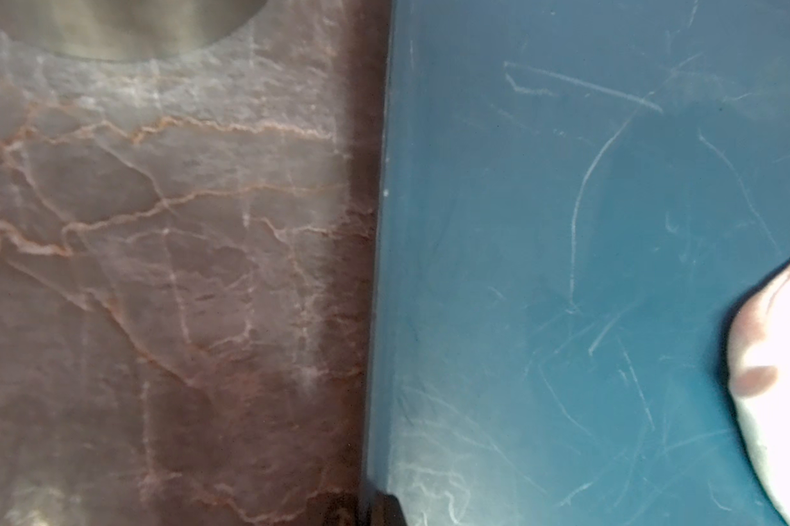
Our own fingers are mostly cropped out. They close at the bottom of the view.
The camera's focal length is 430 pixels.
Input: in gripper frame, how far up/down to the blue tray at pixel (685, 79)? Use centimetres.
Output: 7.9 cm up
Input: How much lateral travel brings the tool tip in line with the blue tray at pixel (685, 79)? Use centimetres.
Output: 9.1 cm right
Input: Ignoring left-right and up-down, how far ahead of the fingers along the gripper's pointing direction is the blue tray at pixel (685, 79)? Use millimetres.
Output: 69 mm
